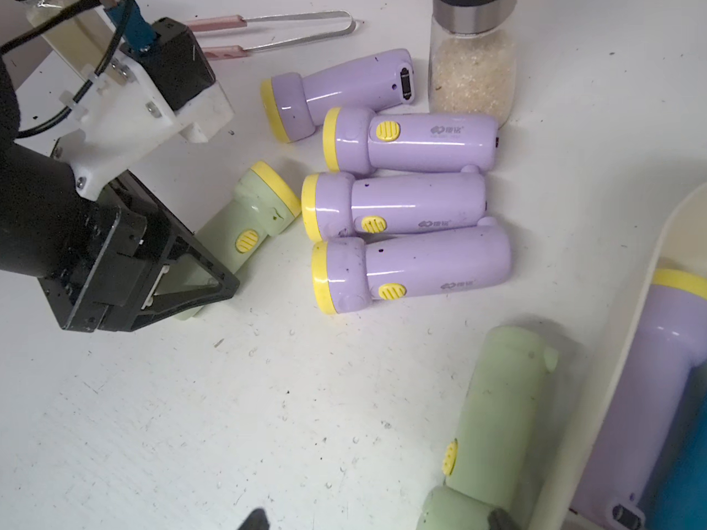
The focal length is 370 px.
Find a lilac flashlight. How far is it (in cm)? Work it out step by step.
Pixel: (654, 390)
Opposite edges: (607, 528), (697, 279)
Span in pixels = √((697 - 607)² + (528 - 279)²) = 265 px
True span ≈ 11.8 cm
Distance = focal length · true span / span in pixels = 370 · 11.8 / 265 = 16.5 cm
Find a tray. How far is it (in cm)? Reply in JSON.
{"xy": [610, 377], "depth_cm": 14.7}
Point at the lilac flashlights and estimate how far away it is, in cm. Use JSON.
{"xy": [402, 204], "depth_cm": 24.2}
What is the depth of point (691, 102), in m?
0.27
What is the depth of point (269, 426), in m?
0.24
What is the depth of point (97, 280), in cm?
18.2
